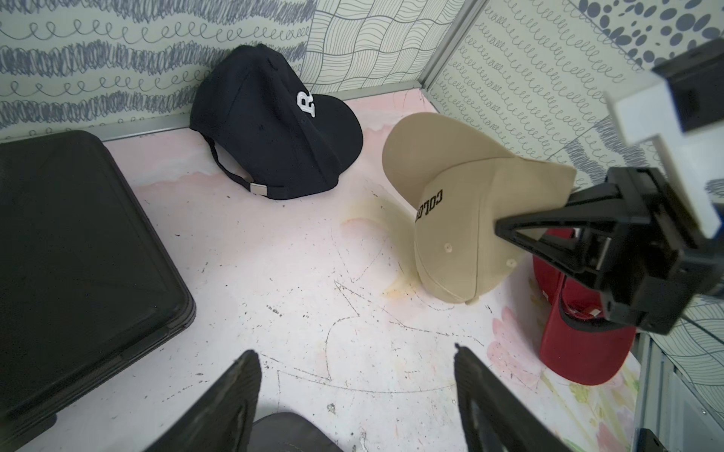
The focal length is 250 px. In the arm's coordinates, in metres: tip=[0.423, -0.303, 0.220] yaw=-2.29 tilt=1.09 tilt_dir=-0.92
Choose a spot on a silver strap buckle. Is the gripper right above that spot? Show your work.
Silver strap buckle: pixel (257, 188)
Where the gripper would land: (282, 385)
Error right in the picture ≈ -0.066 m
Error up in the picture ≈ 0.195 m
Picture right, in the arm's axes = (cos(yaw), sin(yaw)) = (cos(-2.29), sin(-2.29)) = (-0.659, -0.752)
Picture up, in the arm's axes = (-sin(yaw), cos(yaw)) = (0.752, -0.659)
Move = error right * picture right + error up * picture up = -0.066 * (-0.659, -0.752) + 0.195 * (0.752, -0.659) = (0.190, -0.079) m
New position = tip + move = (0.423, -0.303) + (0.190, -0.079) = (0.613, -0.382) m
Length of the move = sqrt(0.190^2 + (-0.079)^2) = 0.206 m
Lined up (within 0.02 m)? 0.206 >= 0.02, so no
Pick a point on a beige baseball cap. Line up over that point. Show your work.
Beige baseball cap: pixel (462, 219)
Where the gripper would land: (282, 385)
Error right in the picture ≈ 0.132 m
Error up in the picture ≈ 0.128 m
Picture right, in the arm's axes = (cos(yaw), sin(yaw)) = (cos(-2.29), sin(-2.29)) = (-0.659, -0.752)
Picture up, in the arm's axes = (-sin(yaw), cos(yaw)) = (0.752, -0.659)
Move = error right * picture right + error up * picture up = 0.132 * (-0.659, -0.752) + 0.128 * (0.752, -0.659) = (0.009, -0.184) m
New position = tip + move = (0.423, -0.303) + (0.009, -0.184) = (0.432, -0.487) m
Length of the move = sqrt(0.009^2 + (-0.184)^2) = 0.184 m
Already lined up (within 0.02 m)? 0.184 >= 0.02, so no
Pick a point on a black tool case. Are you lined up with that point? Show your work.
Black tool case: pixel (78, 242)
Where the gripper would land: (282, 385)
Error right in the picture ≈ -0.172 m
Error up in the picture ≈ 0.079 m
Picture right, in the arm's axes = (cos(yaw), sin(yaw)) = (cos(-2.29), sin(-2.29)) = (-0.659, -0.752)
Picture up, in the arm's axes = (-sin(yaw), cos(yaw)) = (0.752, -0.659)
Move = error right * picture right + error up * picture up = -0.172 * (-0.659, -0.752) + 0.079 * (0.752, -0.659) = (0.173, 0.077) m
New position = tip + move = (0.423, -0.303) + (0.173, 0.077) = (0.596, -0.226) m
Length of the move = sqrt(0.173^2 + 0.077^2) = 0.189 m
Lined up (within 0.02 m)? 0.189 >= 0.02, so no
